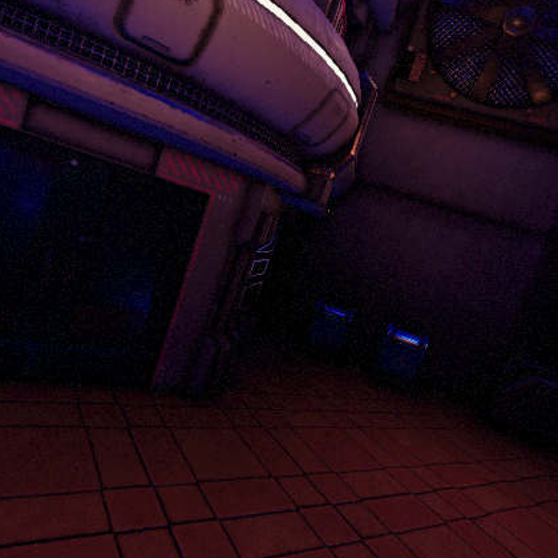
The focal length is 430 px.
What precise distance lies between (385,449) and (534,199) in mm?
6927

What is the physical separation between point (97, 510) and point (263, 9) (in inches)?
163

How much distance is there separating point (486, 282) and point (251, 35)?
341 inches

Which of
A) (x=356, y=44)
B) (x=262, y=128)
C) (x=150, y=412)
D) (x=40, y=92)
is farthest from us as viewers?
(x=356, y=44)

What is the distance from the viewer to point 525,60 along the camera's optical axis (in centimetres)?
899

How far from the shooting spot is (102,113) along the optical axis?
3579 millimetres

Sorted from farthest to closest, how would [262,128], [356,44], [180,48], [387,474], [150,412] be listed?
[356,44], [387,474], [150,412], [262,128], [180,48]

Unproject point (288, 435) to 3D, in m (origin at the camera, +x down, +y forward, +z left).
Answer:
(1.96, 5.59, -0.11)

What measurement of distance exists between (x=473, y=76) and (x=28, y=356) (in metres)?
10.0

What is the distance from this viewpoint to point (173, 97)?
3.47 metres

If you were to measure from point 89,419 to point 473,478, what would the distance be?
517 centimetres

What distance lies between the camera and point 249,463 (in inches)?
184

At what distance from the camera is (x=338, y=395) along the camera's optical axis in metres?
7.65

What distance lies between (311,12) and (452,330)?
27.5 feet

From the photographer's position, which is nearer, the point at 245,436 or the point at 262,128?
the point at 262,128

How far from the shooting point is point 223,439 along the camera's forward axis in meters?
4.94

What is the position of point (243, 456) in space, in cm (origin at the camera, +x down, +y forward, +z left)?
(190, 475, 40)

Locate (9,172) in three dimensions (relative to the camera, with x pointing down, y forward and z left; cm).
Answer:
(-106, 397, 267)

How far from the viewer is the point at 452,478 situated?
6059mm

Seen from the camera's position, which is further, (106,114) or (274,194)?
(274,194)

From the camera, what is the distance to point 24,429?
12.6 feet

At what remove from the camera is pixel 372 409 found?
7.54 metres
